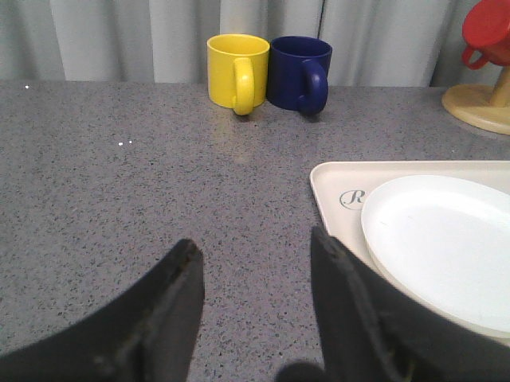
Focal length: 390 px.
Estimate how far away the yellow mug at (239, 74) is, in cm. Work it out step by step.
Actual size ≈ 8.3 cm
Opposite edges: (208, 74), (266, 74)
Apparent size = 266 - 208 = 58 px
Distance = focal length · actual size / apparent size = 390 · 8.3 / 58 = 55.8 cm
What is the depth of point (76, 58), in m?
0.60
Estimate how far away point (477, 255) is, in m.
0.35
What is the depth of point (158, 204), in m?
0.39
